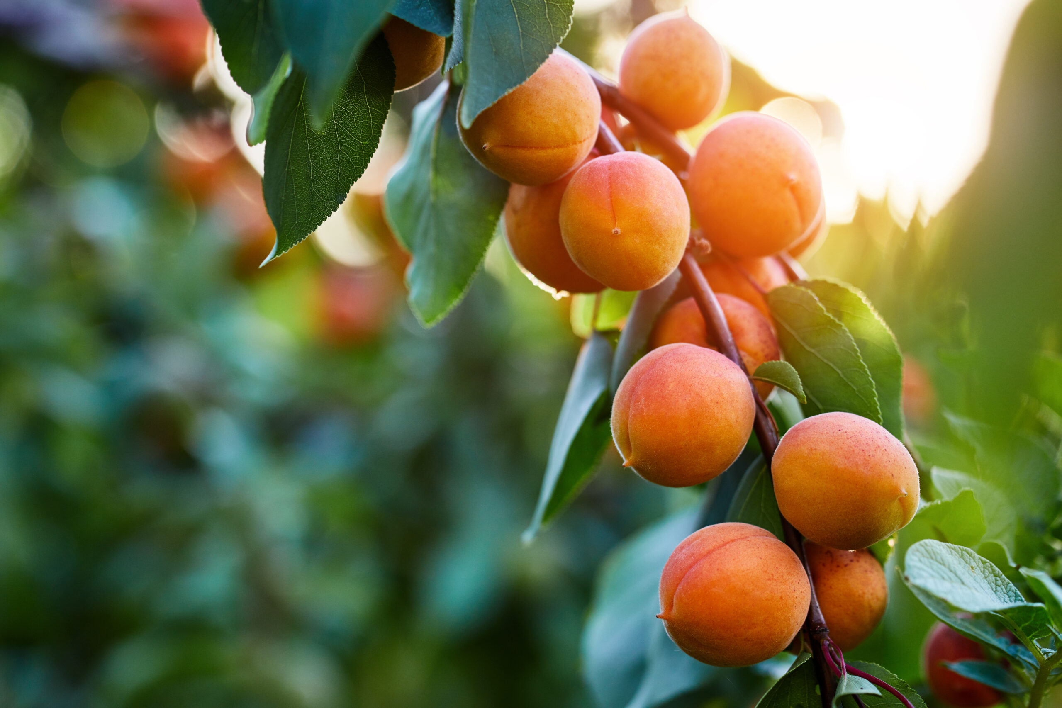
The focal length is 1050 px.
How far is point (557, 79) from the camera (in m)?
0.326
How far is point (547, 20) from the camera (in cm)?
31.2
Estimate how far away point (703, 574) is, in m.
0.297
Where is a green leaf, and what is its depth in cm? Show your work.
Position in the image: (441, 207)
Endpoints: (441, 84), (441, 317)
Size in pixels = 317 − 84 = 233 px
Actual size ≈ 8.5 cm
Depth = focal length × actual size / size in pixels = 1050 × 8.5 / 233 = 38.3 cm
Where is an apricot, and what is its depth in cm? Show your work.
Position in the image: (733, 594)
Endpoints: (661, 598), (810, 592)
Size in pixels = √((810 − 661)² + (598 − 592)²) = 149 px
Actual size ≈ 4.2 cm
Depth = focal length × actual size / size in pixels = 1050 × 4.2 / 149 = 29.6 cm
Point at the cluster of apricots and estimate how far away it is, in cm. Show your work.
Position in the image: (682, 362)
Endpoints: (565, 54), (846, 648)
Size in pixels = √((846 − 565)² + (648 − 54)²) = 657 px
Actual size ≈ 20.2 cm
Depth = focal length × actual size / size in pixels = 1050 × 20.2 / 657 = 32.3 cm
